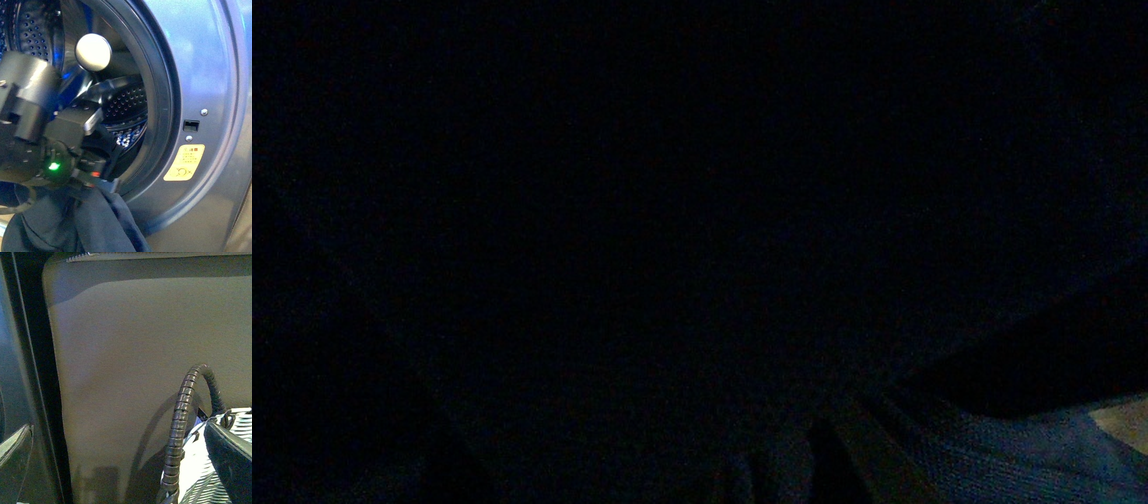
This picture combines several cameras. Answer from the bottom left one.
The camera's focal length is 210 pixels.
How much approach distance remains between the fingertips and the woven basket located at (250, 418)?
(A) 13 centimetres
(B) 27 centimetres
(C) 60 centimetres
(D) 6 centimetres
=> A
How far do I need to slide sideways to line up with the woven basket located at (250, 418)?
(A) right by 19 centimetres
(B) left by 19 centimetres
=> A
